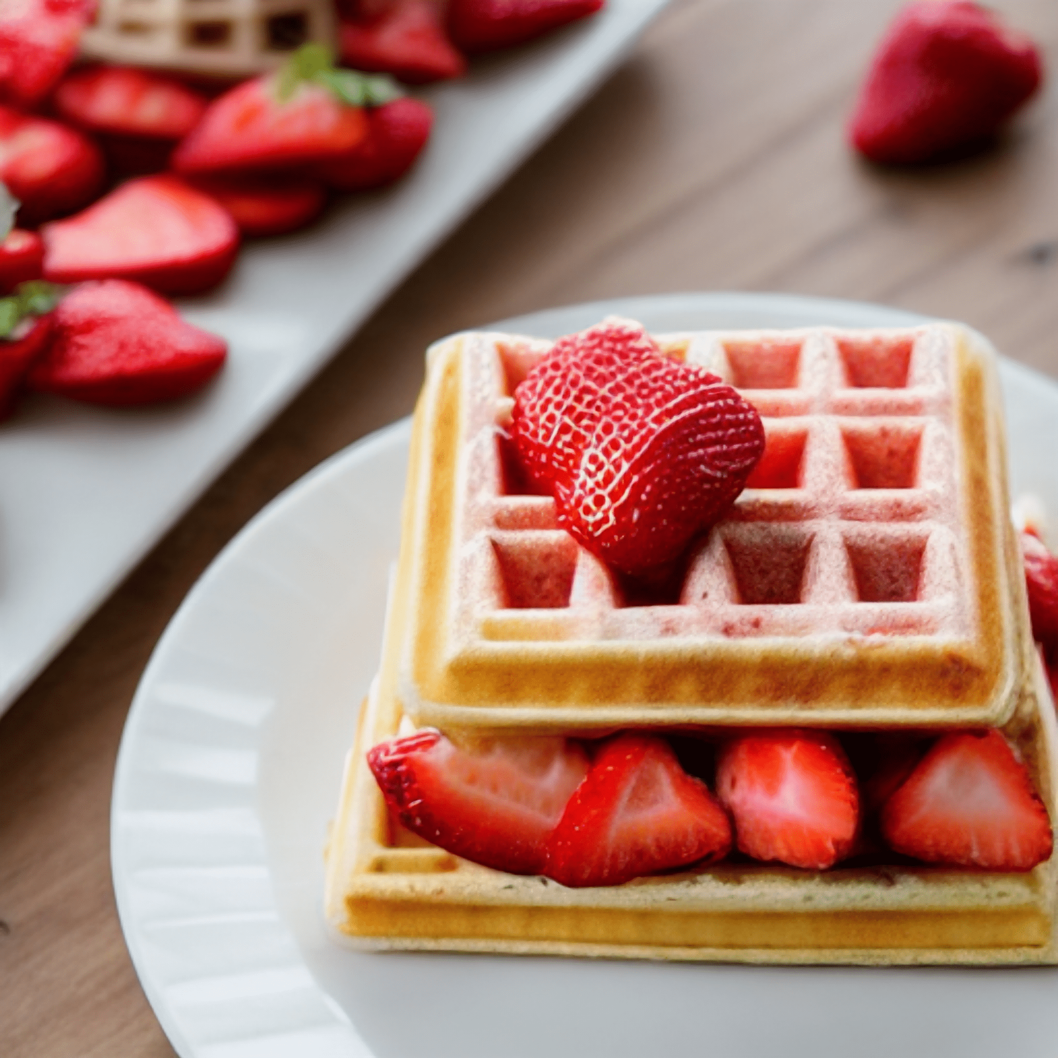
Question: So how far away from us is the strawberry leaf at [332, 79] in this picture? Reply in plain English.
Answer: Its depth is about 0.528 m.

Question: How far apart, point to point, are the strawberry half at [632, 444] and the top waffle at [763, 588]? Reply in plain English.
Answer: I get 0.034 m.

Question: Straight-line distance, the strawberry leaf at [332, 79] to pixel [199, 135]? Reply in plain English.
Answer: The distance is about 0.036 m.

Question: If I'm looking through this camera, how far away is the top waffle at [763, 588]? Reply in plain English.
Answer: It's about 0.367 m away.

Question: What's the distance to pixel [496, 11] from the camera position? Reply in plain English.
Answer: 0.560 m.

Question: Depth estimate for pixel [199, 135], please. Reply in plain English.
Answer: 0.536 m or so.

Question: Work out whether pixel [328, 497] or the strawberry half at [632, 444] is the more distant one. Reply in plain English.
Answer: Pixel [328, 497], it's more distant.

